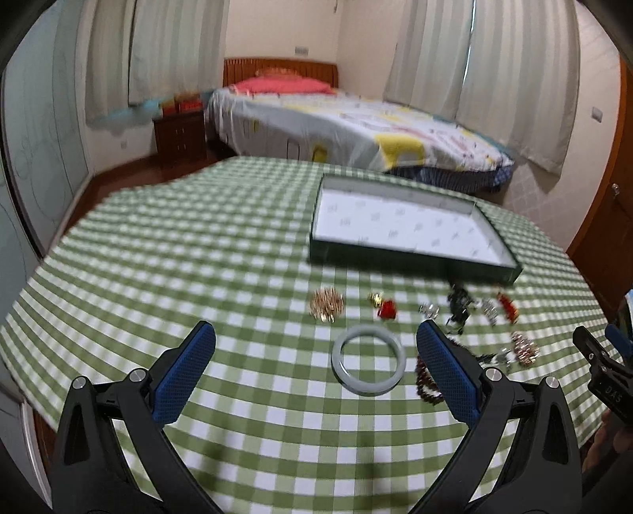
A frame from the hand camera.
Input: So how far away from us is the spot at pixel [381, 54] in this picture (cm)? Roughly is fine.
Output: 177 centimeters
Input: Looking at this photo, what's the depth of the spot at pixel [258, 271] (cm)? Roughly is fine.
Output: 28 centimeters
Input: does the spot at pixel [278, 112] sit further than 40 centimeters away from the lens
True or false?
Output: true
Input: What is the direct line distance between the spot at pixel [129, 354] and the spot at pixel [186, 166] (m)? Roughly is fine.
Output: 2.02 meters
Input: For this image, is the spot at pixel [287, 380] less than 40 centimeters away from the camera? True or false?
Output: true
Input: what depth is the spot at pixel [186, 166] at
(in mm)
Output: 1760 millimeters
